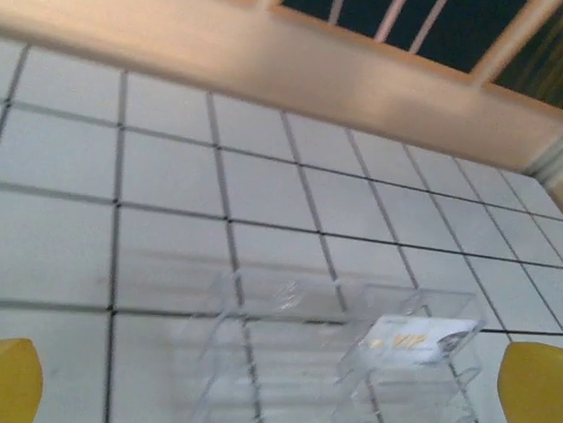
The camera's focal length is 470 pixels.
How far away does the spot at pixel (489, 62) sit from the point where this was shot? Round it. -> The camera is 26 inches from the spot at pixel (489, 62).
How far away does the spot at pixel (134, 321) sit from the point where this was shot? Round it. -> The camera is 13 inches from the spot at pixel (134, 321).
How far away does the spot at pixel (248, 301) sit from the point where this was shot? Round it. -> The camera is 15 inches from the spot at pixel (248, 301).
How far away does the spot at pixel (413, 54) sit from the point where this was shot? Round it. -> The camera is 24 inches from the spot at pixel (413, 54).
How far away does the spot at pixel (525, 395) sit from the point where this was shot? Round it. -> The camera is 4 inches from the spot at pixel (525, 395).
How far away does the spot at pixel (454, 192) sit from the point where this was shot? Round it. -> The camera is 26 inches from the spot at pixel (454, 192).
